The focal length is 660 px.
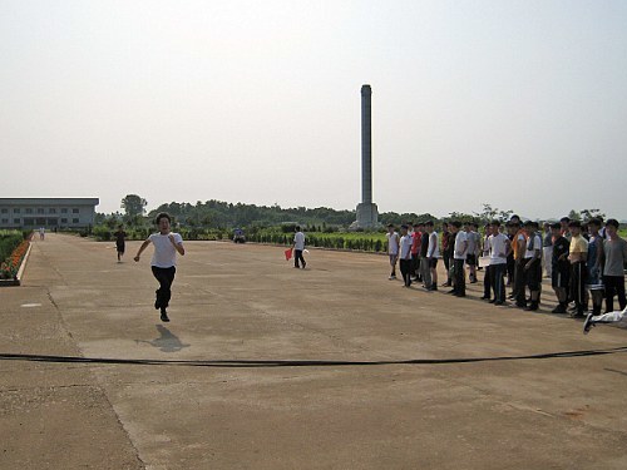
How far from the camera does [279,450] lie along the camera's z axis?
4837mm

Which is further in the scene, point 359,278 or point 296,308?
point 359,278

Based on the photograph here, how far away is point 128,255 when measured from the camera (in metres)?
35.3

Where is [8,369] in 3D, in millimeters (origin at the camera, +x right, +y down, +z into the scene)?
(-3431, 1508, 7326)

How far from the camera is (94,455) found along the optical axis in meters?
4.70

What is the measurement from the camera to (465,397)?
6.22 metres

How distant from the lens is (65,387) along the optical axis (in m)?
6.52

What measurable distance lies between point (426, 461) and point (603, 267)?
7563 mm

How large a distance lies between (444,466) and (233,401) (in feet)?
7.47

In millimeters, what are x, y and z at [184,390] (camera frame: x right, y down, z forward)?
(-1278, 1547, 6499)

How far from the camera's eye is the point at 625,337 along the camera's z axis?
9453mm

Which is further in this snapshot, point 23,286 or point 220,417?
point 23,286

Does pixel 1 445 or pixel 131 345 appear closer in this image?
pixel 1 445

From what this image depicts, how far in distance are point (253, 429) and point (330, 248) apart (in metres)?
37.2

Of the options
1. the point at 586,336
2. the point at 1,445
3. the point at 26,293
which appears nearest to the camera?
the point at 1,445

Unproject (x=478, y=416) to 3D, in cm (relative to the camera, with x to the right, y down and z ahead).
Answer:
(141, 156, 563)

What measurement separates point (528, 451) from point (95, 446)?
320cm

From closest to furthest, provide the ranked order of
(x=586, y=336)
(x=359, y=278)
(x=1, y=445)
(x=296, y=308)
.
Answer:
(x=1, y=445) < (x=586, y=336) < (x=296, y=308) < (x=359, y=278)

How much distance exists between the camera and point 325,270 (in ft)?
76.3

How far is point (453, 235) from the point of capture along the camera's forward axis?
17114 millimetres

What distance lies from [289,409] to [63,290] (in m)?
11.6

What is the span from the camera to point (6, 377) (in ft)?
22.7

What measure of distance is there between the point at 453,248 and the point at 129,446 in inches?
533
